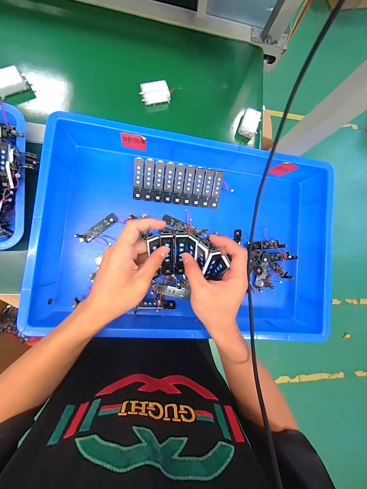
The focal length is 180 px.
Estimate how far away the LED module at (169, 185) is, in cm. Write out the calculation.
Edge pixels: (171, 162), (166, 203)
Physical size ≈ 8.4 cm
Size in the image = sqrt((171 - 166)^2 + (203 - 162)^2) = 41 px
Depth = focal length * physical size / size in the image = 180 * 8.4 / 41 = 36.9 cm
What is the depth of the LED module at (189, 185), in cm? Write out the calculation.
Edge pixels: (190, 165), (186, 205)
Physical size ≈ 8.4 cm
Size in the image = sqrt((190 - 186)^2 + (205 - 165)^2) = 40 px
Depth = focal length * physical size / size in the image = 180 * 8.4 / 40 = 37.8 cm
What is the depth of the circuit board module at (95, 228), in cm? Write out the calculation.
Edge pixels: (78, 240), (117, 217)
Physical size ≈ 8.9 cm
Size in the image = sqrt((117 - 78)^2 + (240 - 217)^2) = 45 px
Depth = focal length * physical size / size in the image = 180 * 8.9 / 45 = 35.6 cm
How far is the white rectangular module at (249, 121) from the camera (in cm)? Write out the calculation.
Edge pixels: (254, 109), (245, 137)
Physical size ≈ 7.0 cm
Size in the image = sqrt((254 - 245)^2 + (137 - 109)^2) = 29 px
Depth = focal length * physical size / size in the image = 180 * 7.0 / 29 = 43.4 cm
